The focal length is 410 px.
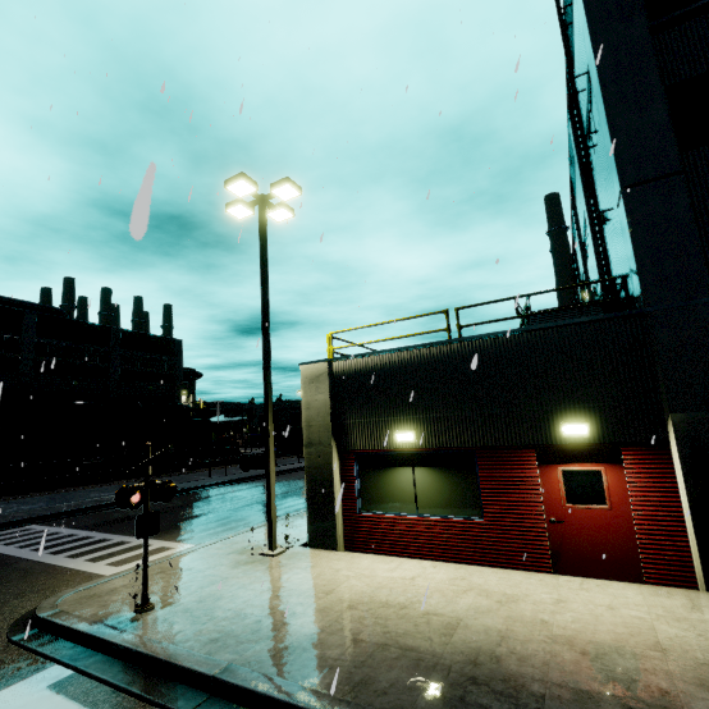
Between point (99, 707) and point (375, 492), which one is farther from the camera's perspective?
point (375, 492)

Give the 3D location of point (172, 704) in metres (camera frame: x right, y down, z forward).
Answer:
(-2.27, 4.34, 4.94)

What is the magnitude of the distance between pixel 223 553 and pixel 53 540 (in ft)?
26.5

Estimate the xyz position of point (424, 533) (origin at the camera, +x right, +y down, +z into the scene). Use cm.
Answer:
(159, 417, 962)

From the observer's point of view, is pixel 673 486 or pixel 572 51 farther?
pixel 572 51

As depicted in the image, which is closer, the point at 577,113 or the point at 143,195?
the point at 143,195

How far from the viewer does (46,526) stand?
16.4 meters

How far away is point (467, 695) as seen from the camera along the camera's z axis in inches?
185

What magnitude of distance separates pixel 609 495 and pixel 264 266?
9808 mm

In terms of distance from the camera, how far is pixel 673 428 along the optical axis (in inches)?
301

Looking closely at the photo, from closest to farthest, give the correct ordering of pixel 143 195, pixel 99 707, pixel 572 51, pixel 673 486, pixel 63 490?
pixel 143 195, pixel 99 707, pixel 673 486, pixel 572 51, pixel 63 490

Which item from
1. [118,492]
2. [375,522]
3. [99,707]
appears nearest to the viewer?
[99,707]

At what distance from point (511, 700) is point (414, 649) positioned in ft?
4.71

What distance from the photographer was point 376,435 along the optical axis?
10.5 m

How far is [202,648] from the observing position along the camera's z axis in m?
5.87

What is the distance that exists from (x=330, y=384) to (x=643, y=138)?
337 inches

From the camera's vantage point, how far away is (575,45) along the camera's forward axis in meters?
13.5

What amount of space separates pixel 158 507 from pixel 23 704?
15959 mm

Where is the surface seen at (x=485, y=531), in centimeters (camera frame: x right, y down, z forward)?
(280, 385, 903)

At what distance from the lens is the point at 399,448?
10.1m

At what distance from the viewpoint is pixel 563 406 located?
867cm

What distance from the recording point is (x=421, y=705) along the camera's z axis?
453 centimetres

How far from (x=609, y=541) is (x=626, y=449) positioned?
5.90ft
